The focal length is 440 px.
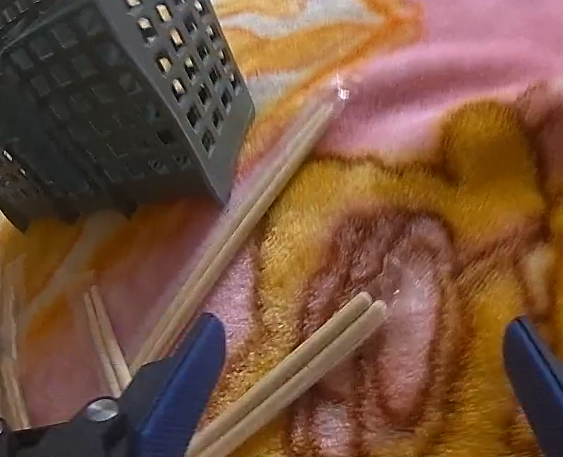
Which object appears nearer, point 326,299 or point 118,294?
point 326,299

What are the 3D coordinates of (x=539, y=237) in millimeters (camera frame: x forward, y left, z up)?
(129, -87, -4)

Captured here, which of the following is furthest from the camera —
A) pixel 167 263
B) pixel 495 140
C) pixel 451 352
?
pixel 167 263

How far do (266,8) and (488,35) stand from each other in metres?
0.170

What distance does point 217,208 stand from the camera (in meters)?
0.192

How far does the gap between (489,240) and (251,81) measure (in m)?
0.162

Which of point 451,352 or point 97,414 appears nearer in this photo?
point 97,414

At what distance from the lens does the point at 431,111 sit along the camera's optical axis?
172mm

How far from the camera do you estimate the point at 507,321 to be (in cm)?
11.9

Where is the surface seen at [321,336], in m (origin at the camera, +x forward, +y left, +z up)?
(0.139, -0.012, -0.035)

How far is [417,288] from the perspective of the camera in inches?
5.43

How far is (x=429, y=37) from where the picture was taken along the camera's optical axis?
8.23 inches

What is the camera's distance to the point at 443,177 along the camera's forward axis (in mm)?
153

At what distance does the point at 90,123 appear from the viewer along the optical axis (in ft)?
0.546

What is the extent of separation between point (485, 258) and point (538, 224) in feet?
0.078

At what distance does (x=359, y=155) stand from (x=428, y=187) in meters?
0.035

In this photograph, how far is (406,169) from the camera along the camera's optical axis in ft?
0.520

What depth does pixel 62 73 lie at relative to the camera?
0.144 m

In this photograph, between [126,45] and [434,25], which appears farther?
[434,25]

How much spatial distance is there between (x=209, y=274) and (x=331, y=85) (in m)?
0.108

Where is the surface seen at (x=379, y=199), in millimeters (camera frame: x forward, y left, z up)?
(158, -36, 11)

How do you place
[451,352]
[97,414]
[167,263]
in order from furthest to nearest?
[167,263]
[451,352]
[97,414]

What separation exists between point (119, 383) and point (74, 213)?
0.114 metres
